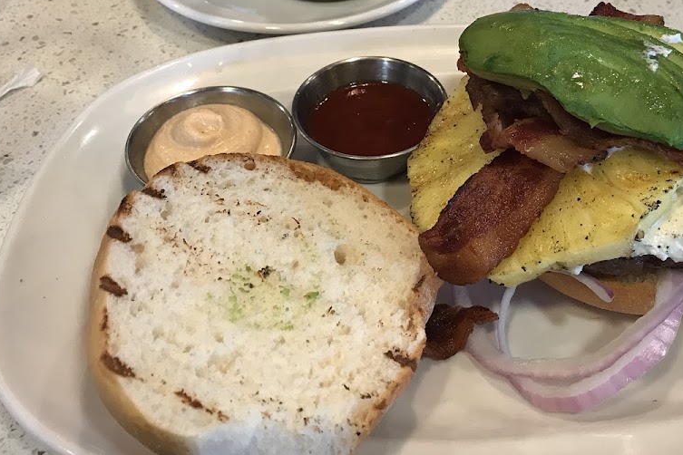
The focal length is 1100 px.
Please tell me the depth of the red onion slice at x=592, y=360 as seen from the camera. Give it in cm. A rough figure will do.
approximately 33 cm
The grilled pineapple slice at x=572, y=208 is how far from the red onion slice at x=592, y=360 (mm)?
approximately 45 mm
